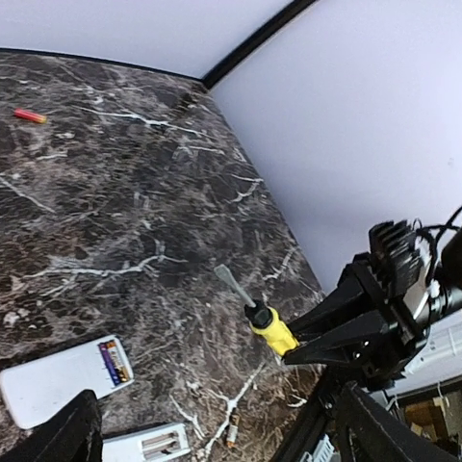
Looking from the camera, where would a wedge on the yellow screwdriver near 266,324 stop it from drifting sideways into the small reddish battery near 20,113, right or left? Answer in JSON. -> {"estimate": "left"}
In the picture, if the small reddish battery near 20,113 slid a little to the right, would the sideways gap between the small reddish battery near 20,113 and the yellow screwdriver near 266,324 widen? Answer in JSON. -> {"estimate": "no"}
